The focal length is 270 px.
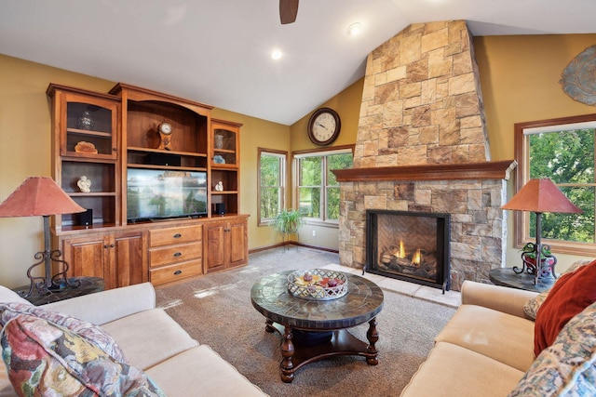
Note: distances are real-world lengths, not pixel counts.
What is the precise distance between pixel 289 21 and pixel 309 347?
107 inches

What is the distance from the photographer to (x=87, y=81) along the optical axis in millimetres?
3379

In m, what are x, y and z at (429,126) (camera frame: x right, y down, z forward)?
(1.69, -0.92, 3.46)

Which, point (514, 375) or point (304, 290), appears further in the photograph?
point (304, 290)

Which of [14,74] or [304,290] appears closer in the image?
[304,290]

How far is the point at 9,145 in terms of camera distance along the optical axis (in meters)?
2.92

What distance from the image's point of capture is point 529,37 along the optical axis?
3221mm

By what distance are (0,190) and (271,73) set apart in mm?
3525

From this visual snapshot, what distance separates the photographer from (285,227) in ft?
17.6

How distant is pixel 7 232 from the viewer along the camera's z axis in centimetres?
291

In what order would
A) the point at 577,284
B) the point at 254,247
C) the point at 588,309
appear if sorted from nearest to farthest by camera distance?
the point at 588,309 < the point at 577,284 < the point at 254,247

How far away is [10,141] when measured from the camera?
292 cm

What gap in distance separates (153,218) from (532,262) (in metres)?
4.18

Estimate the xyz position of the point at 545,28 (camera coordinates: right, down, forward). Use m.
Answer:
(2.72, -1.88, 2.97)

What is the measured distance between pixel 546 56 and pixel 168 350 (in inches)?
182

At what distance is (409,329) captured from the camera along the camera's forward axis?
8.02 feet

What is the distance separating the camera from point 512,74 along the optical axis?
333 cm

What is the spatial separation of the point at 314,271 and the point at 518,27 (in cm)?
363

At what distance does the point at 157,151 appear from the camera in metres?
3.65

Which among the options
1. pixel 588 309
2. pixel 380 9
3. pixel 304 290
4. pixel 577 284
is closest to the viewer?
pixel 588 309

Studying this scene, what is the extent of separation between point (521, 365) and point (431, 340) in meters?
1.11

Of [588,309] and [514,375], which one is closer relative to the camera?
[588,309]

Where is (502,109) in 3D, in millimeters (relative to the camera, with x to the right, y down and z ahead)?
(2569, -1124, 3393)
